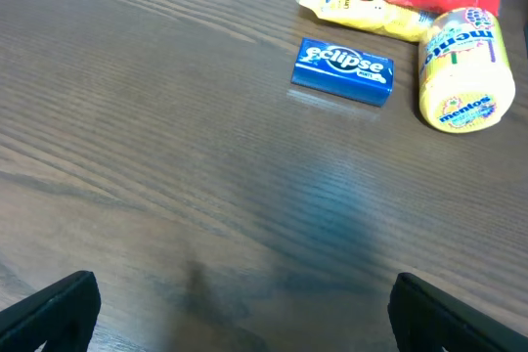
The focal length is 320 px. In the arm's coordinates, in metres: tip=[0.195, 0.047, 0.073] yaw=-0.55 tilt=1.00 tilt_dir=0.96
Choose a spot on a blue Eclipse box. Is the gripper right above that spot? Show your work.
Blue Eclipse box: pixel (343, 71)
Going straight down, the gripper lands at: (224, 323)
Gap right in the image: about 0.083 m
Gap up in the image: about 0.174 m
Image right, in the arm's axes = (cos(yaw), sin(yaw)) = (cos(-0.55), sin(-0.55)) = (0.853, -0.523)
Image up, in the arm's axes = (-sin(yaw), cos(yaw)) = (0.523, 0.853)
Move = gap right * image right + gap up * image up = 0.083 * (0.853, -0.523) + 0.174 * (0.523, 0.853) = (0.162, 0.105) m
Target = tip + move = (0.195, 0.047) + (0.162, 0.105) = (0.357, 0.152) m
Distance to move = sqrt(0.162^2 + 0.105^2) = 0.193 m
Lined up (within 0.02 m)? 0.193 >= 0.02, so no
